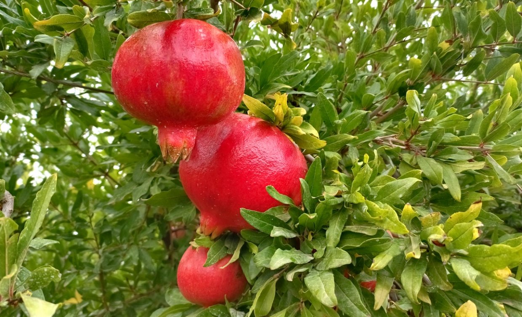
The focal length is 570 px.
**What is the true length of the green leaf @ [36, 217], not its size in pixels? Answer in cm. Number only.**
6.2

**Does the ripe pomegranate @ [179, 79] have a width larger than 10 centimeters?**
nope

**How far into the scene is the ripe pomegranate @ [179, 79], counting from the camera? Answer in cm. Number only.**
36.5

